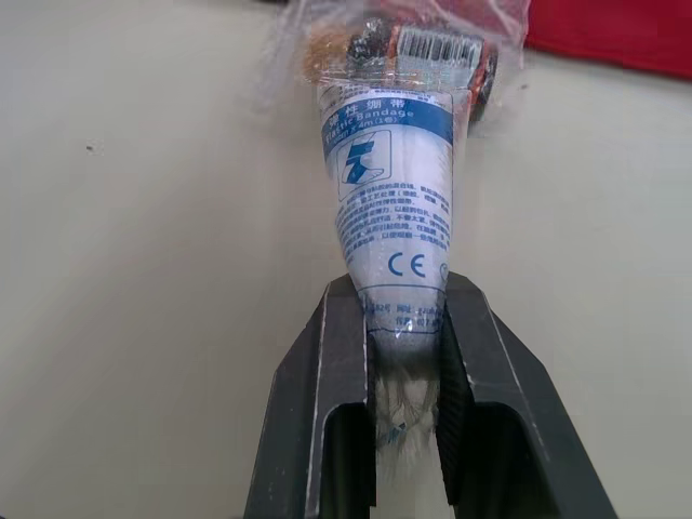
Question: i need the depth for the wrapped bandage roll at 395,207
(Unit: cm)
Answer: 8.2 cm.

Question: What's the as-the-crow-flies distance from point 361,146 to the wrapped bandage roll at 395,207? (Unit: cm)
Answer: 1.8 cm.

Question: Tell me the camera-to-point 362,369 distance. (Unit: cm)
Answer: 6.2 cm.

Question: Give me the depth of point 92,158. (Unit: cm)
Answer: 13.6 cm.

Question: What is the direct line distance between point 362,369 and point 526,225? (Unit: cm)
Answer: 8.6 cm.

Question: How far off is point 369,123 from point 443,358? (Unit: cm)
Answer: 5.2 cm.

